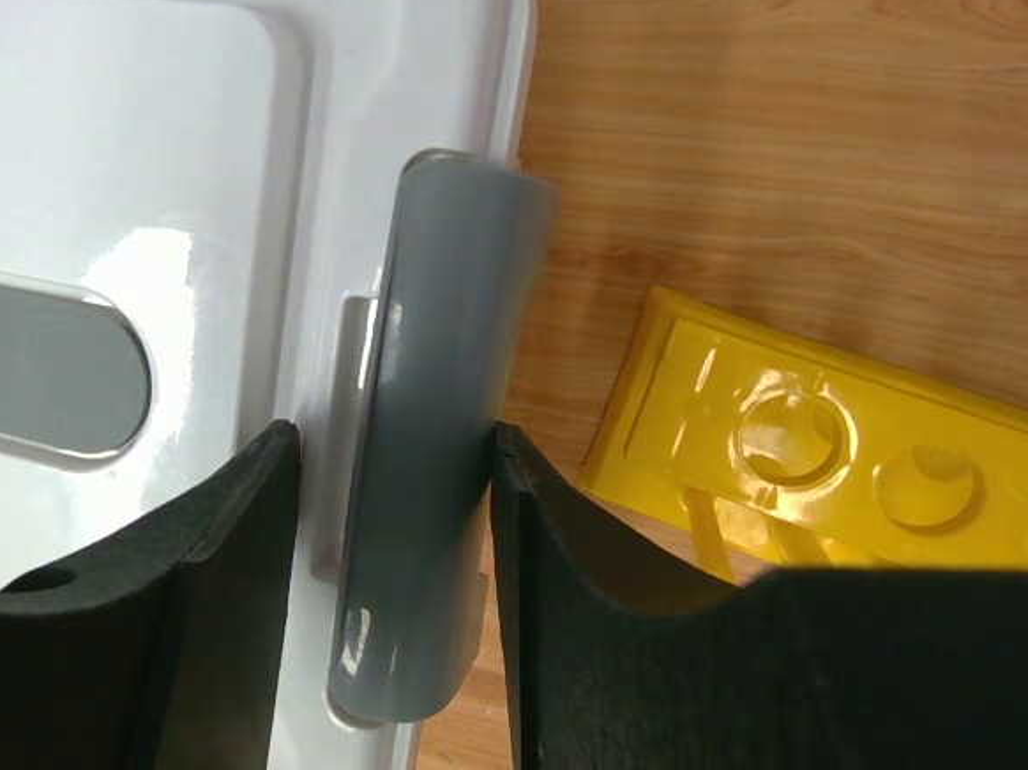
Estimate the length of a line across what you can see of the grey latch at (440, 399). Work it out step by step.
True size: about 10.3 cm
Edge pixels: (383, 722), (483, 165)
Apparent size = sqrt((483 - 383)^2 + (722 - 165)^2) = 566 px
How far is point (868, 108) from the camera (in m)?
0.25
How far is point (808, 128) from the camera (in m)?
0.25
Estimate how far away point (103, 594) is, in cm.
6.6
